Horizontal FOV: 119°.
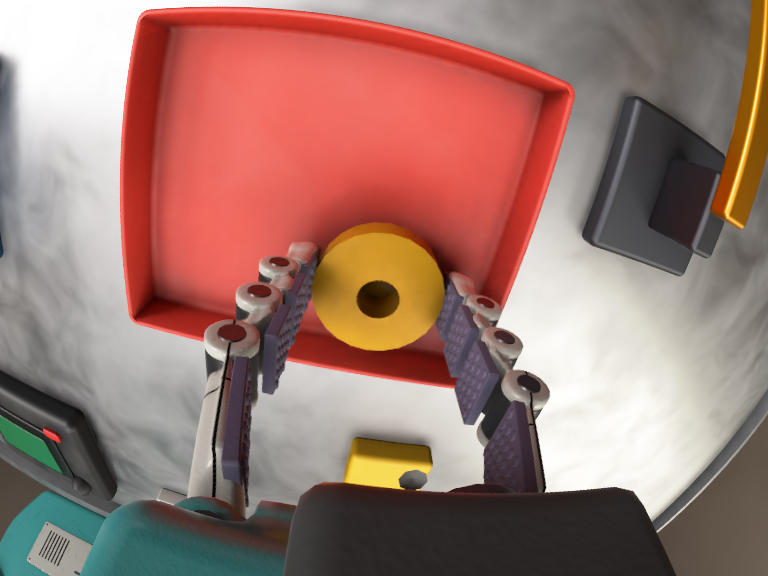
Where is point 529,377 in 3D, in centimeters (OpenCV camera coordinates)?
(4.2, 2.6, 10.0)

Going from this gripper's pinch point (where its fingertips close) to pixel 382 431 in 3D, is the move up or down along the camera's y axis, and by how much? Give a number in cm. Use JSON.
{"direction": "down", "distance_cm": 9.0}

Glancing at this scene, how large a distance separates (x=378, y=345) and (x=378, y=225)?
0.053 m

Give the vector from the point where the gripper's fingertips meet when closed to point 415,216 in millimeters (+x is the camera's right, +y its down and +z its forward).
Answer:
(16, -37, 15)

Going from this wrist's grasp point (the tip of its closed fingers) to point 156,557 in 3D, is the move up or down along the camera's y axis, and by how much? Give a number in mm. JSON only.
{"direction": "down", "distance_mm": 25}

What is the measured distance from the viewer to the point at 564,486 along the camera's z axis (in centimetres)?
27.7

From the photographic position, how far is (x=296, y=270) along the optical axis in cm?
13.1

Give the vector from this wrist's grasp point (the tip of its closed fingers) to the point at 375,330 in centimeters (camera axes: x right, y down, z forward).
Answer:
(-0.2, 1.4, 0.9)

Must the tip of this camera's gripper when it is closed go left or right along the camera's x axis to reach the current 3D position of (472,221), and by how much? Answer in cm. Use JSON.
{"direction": "right", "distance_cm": 4.3}

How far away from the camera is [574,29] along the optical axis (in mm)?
126

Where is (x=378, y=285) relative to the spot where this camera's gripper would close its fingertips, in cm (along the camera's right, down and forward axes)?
(0.0, -0.6, 1.8)

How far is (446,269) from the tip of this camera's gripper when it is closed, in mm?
45

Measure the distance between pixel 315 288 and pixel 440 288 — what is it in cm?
5.2

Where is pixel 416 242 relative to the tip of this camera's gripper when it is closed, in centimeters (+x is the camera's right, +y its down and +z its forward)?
(1.5, -2.3, -0.3)

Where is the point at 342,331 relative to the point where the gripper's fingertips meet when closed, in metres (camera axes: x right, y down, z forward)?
(-0.016, 0.014, 0.011)

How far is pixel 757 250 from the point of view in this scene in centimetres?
17.4

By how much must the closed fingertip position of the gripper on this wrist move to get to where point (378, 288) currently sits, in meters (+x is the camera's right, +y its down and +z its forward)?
(0.000, -0.004, 0.019)

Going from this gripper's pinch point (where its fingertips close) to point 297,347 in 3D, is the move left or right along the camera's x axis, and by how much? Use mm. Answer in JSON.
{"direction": "left", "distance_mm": 41}

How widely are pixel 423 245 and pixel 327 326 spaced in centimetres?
5.5

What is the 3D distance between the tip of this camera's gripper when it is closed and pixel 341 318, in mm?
19
